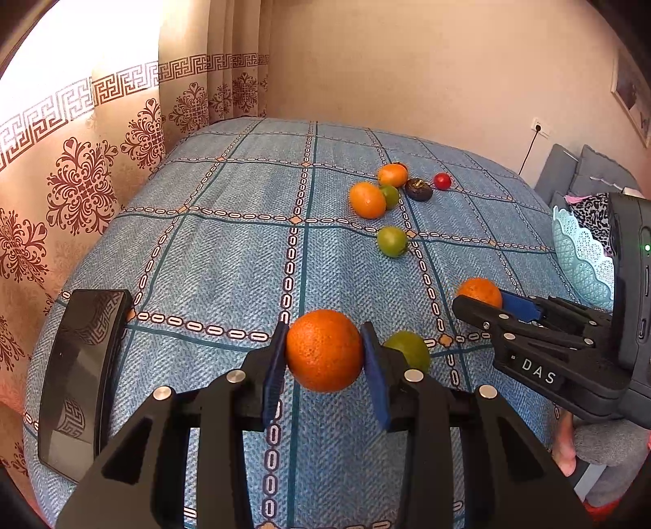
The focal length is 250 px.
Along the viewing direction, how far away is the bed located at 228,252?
0.213 m
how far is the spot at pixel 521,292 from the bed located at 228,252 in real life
0.320 m
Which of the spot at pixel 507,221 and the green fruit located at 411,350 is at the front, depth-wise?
the green fruit located at 411,350
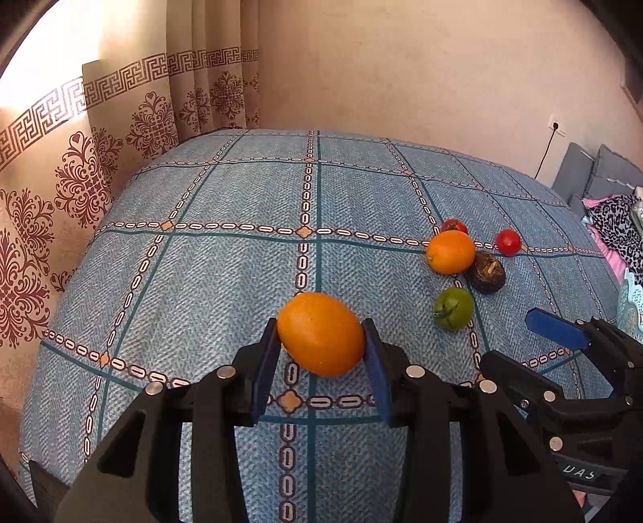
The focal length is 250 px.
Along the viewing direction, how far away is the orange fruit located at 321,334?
0.101 m
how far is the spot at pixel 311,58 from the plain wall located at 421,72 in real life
0.452 m
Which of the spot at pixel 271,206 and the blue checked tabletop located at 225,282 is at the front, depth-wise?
the blue checked tabletop located at 225,282
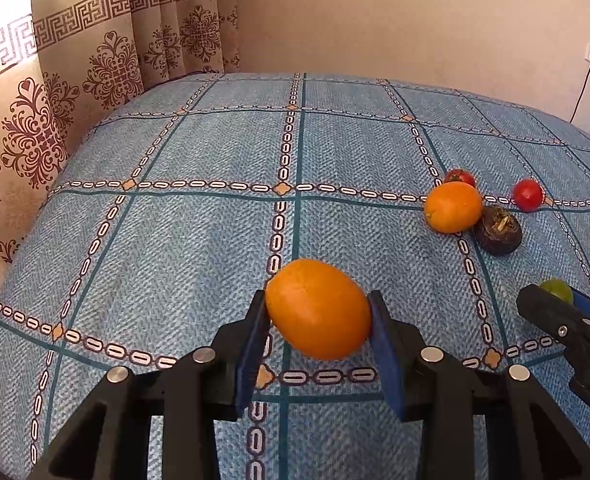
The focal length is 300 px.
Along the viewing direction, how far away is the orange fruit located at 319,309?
0.102 m
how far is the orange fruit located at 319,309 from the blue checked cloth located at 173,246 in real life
0.115 m
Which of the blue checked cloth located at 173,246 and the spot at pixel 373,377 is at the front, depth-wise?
the spot at pixel 373,377
